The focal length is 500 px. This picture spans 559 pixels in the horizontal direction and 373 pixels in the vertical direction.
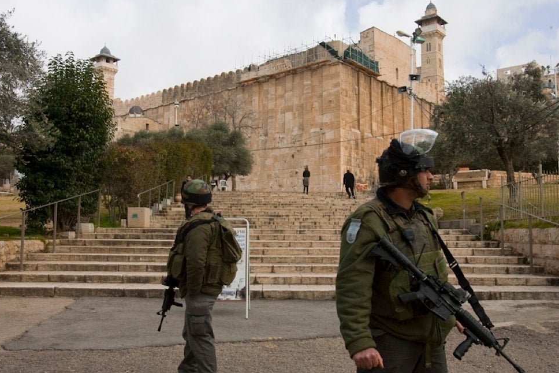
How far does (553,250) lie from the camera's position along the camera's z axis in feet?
30.8

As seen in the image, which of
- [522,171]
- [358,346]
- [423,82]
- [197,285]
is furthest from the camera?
[423,82]

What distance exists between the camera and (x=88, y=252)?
1095 centimetres

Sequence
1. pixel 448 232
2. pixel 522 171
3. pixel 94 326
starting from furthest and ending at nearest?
pixel 522 171 → pixel 448 232 → pixel 94 326

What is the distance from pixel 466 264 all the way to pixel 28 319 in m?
7.90

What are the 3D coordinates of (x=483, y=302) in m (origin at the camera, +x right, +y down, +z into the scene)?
(3.17, 1.80, 7.83)

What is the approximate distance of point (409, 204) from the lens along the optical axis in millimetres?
2442

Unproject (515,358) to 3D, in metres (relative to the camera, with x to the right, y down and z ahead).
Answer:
(2.23, 1.62, 4.74)

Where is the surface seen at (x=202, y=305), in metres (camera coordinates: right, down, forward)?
(-0.56, 0.87, 3.67)

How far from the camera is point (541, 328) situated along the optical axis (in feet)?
19.2

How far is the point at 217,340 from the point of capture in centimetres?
530

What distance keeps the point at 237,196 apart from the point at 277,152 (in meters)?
15.6

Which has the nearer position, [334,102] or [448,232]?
[448,232]

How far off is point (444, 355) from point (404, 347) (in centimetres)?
27

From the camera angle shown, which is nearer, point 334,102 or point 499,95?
point 499,95

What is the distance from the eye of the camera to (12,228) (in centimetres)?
1243

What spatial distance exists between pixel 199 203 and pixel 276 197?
53.4ft

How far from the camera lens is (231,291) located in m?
6.87

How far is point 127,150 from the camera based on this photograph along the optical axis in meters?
13.8

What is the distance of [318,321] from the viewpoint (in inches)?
248

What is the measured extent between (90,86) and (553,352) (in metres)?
11.6

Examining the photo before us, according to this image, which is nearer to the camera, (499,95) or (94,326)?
(94,326)

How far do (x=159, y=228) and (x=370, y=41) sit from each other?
33.2 metres
